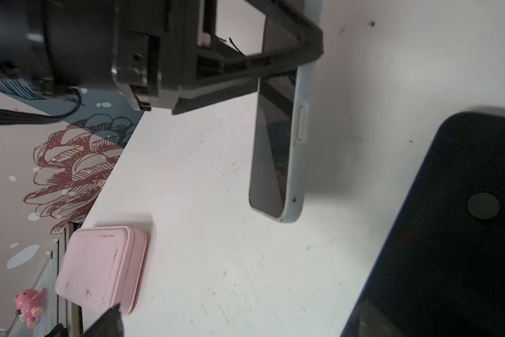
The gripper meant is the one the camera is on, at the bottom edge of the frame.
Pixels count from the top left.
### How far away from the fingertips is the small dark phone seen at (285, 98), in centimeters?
My estimate: 11 centimeters.

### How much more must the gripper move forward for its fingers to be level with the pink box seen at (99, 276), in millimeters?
Approximately 165 millimeters.

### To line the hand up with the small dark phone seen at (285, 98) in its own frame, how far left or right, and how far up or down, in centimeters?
Shift 2 centimeters to the right and 5 centimeters up.

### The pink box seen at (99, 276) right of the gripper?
Nope

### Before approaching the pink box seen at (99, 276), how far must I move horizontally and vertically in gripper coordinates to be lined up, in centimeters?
The sideways and vertical offset from the gripper's axis to the pink box seen at (99, 276) is 16 centimeters to the left and 16 centimeters down.

